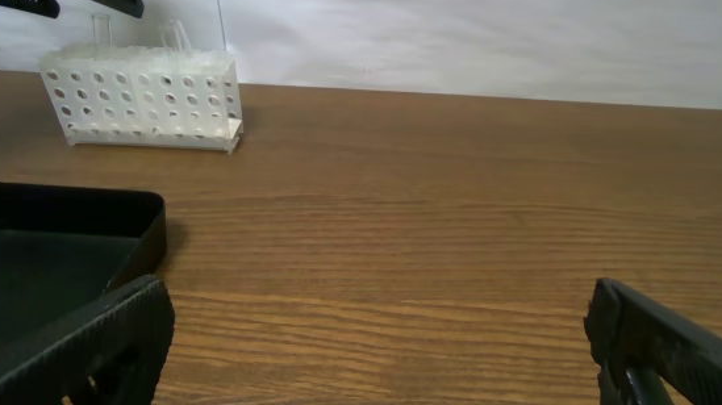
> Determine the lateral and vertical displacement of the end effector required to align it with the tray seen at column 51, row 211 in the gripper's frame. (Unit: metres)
Shift 0.261 m left and 0.112 m down.
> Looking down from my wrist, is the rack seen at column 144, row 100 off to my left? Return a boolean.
True
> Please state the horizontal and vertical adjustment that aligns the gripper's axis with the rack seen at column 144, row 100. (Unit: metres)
You'd move 0.246 m left and 0.069 m down.
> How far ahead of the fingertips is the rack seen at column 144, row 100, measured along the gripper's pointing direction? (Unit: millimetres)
342 mm.
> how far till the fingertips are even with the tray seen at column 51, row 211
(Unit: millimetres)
Around 203 mm to go.
